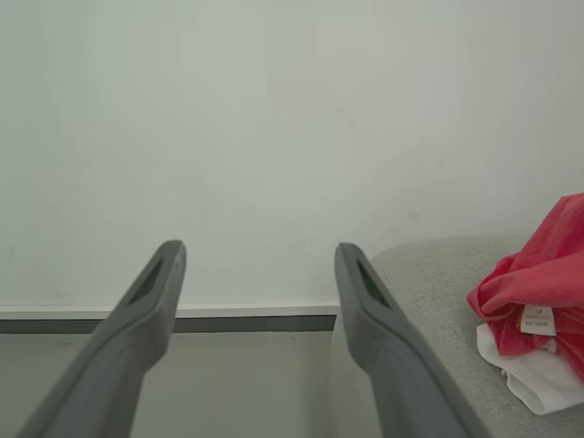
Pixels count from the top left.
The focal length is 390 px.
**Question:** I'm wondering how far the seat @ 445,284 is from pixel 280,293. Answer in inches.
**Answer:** About 16.6 in.

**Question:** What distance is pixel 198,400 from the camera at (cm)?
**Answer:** About 63.6 cm.

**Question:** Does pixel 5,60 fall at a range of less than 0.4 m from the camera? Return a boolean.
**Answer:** False

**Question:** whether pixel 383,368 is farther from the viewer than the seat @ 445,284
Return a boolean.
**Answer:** False

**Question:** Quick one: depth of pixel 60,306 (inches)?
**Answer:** About 28.9 in.

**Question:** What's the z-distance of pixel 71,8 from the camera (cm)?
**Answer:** About 51.6 cm.

